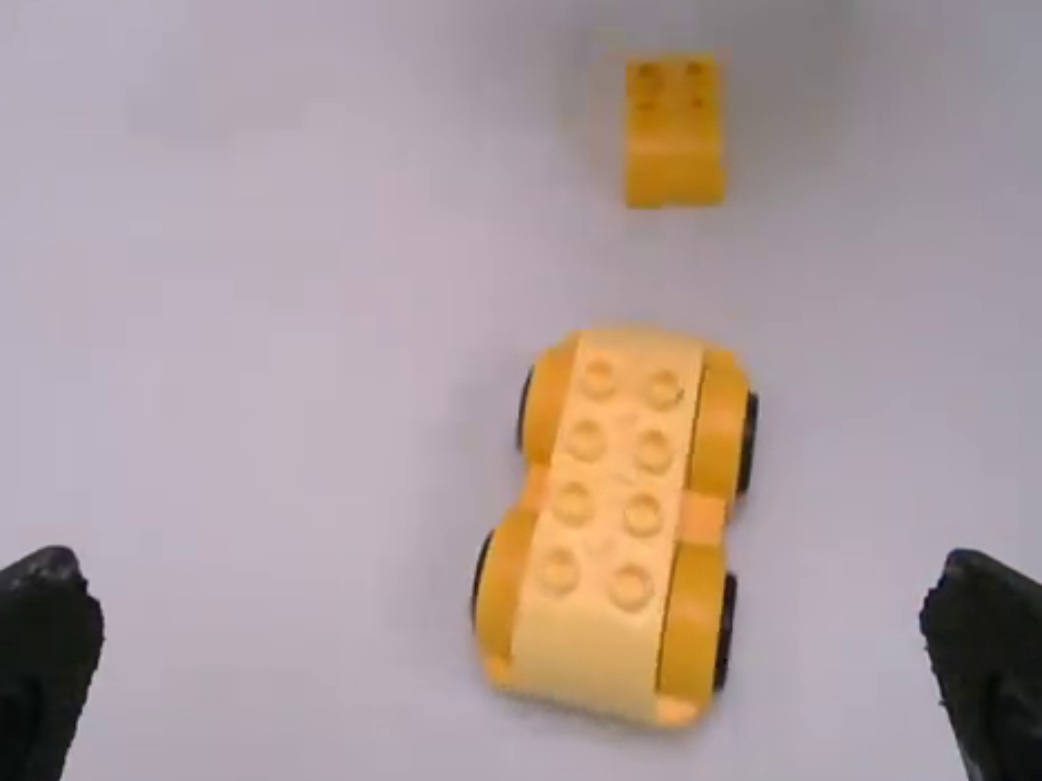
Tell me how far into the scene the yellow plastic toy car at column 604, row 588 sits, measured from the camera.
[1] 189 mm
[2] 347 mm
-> 1
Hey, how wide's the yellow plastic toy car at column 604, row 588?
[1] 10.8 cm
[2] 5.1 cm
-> 2
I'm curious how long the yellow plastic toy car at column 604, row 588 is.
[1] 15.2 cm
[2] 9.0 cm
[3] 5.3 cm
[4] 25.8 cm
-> 2
